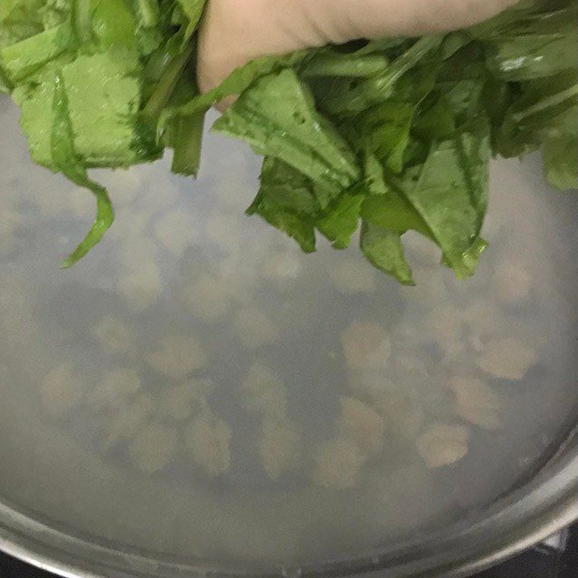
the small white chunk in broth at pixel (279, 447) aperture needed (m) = 0.015
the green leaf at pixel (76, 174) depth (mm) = 312
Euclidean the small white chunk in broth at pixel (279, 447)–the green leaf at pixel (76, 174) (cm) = 13.3
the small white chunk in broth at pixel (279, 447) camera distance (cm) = 38.4
